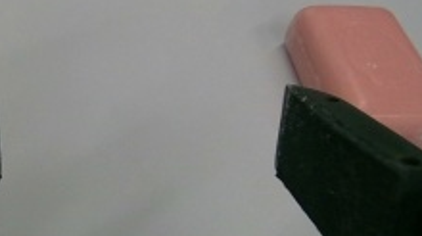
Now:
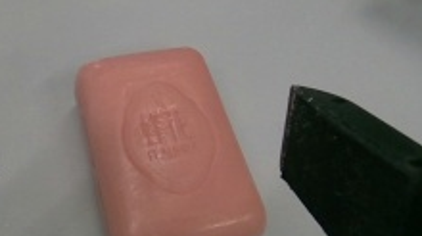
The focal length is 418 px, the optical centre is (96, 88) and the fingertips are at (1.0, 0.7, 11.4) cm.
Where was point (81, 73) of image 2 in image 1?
[302, 12]
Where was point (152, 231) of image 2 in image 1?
[376, 107]
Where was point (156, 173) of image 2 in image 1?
[370, 75]
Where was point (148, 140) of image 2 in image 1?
[361, 56]
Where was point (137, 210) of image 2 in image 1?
[362, 94]
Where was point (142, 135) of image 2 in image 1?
[356, 52]
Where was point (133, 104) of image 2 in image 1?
[346, 33]
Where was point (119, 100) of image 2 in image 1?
[336, 29]
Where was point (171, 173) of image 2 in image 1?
[381, 77]
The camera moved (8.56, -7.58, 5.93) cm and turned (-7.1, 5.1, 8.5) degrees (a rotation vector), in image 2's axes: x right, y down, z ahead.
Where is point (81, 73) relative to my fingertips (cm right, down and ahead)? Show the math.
Match in image 1: (302, 12)
Lens distortion: small
Corrected for the turn = (302, 12) rotated by (7.1, -5.1, -8.5) degrees = (247, -66)
Disparity in x = 247 - 81 = 166 px
Pixels from centre = 247 - 96 = 151 px
Depth = (focal length * move right - pixels from centre * move ahead) / disparity = (418 * 8.56 - 151 * 5.93) / 166 = (3578.08 - 895.43) / 166 = 2682.65 / 166 = 16.2 cm
Right of the camera = (x - centre x) * depth / focal length = (81 - 96) * 16.2 / 418 = -0.6 cm
Down from the camera = (y - centre y) * depth / focal length = (73 - 88) * 16.2 / 418 = -0.6 cm
Offset = (right, down, depth) - fingertips = (-0.6, -0.6, 16.2) - (1.0, 0.7, 11.4) = (-1.6, -1.3, 4.8) cm
Between the fingers? no
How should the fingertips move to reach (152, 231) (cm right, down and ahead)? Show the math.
Match in image 1: (376, 107)
Lens distortion: small
Corrected for the turn = (376, 107) rotated by (7.1, -5.1, -8.5) degrees = (323, 19)
Disparity in y = 19 - 231 = -212 px
Pixels from centre = 19 - 88 = -69 px
Depth = (focal length * move down - pixels from centre * move ahead) / disparity = (418 * (-7.58) - (-69) * 5.93) / (-212) = (-3168.44 - (-409.17)) / (-212) = -2759.27 / (-212) = 13.0 cm
Right of the camera = (x - centre x) * depth / focal length = (152 - 96) * 13.0 / 418 = 1.7 cm
Down from the camera = (y - centre y) * depth / focal length = (231 - 88) * 13.0 / 418 = 4.4 cm
Offset = (right, down, depth) - fingertips = (1.7, 4.4, 13.0) - (1.0, 0.7, 11.4) = (0.7, 3.7, 1.6) cm
Between the fingers? no
